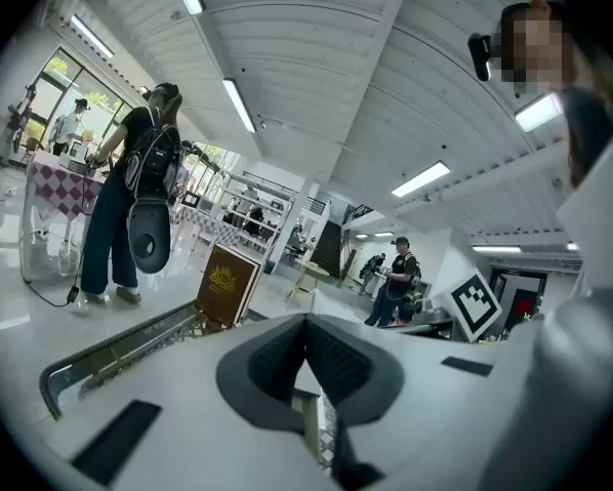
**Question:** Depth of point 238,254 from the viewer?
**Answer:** 0.44 m

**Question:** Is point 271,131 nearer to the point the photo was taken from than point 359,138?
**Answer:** No

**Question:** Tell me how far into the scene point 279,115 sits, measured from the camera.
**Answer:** 2.23 m

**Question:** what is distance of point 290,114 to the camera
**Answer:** 2.13 m

